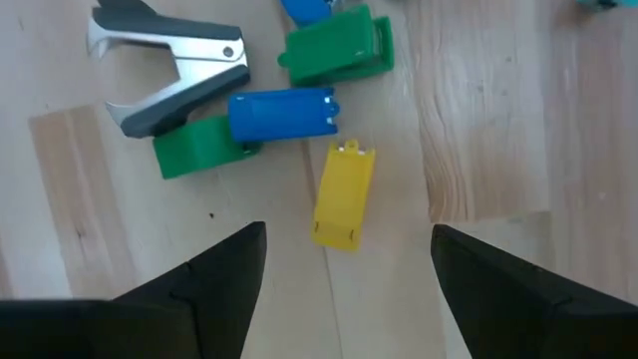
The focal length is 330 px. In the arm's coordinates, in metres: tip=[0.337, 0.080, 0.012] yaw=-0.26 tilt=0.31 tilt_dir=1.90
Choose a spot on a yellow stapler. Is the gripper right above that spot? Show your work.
Yellow stapler: pixel (343, 194)
Going straight down, the gripper lands at: (352, 232)
Error right in the image: about -0.004 m
Error up in the image: about 0.014 m
Image right, in the arm's axes = (cos(yaw), sin(yaw)) = (cos(-0.26), sin(-0.26)) = (0.966, -0.257)
Image up, in the arm's axes = (-sin(yaw), cos(yaw)) = (0.257, 0.966)
Move = error right * image right + error up * image up = -0.004 * (0.966, -0.257) + 0.014 * (0.257, 0.966) = (0.000, 0.015) m
Goal = tip + move = (0.337, 0.080) + (0.000, 0.015) = (0.337, 0.095) m
Length of the move = sqrt(0.000^2 + 0.015^2) = 0.015 m
Lined up (within 0.02 m)? 0.015 < 0.02, so yes
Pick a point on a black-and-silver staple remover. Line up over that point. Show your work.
Black-and-silver staple remover: pixel (210, 72)
Going straight down, the gripper lands at: (352, 232)
Error right in the image: about -0.055 m
Error up in the image: about 0.058 m
Image right, in the arm's axes = (cos(yaw), sin(yaw)) = (cos(-0.26), sin(-0.26)) = (0.966, -0.257)
Image up, in the arm's axes = (-sin(yaw), cos(yaw)) = (0.257, 0.966)
Move = error right * image right + error up * image up = -0.055 * (0.966, -0.257) + 0.058 * (0.257, 0.966) = (-0.038, 0.070) m
Goal = tip + move = (0.337, 0.080) + (-0.038, 0.070) = (0.299, 0.150) m
Length of the move = sqrt((-0.038)^2 + 0.070^2) = 0.080 m
Lined up to begin with (within 0.02 m)? 0.080 >= 0.02, so no
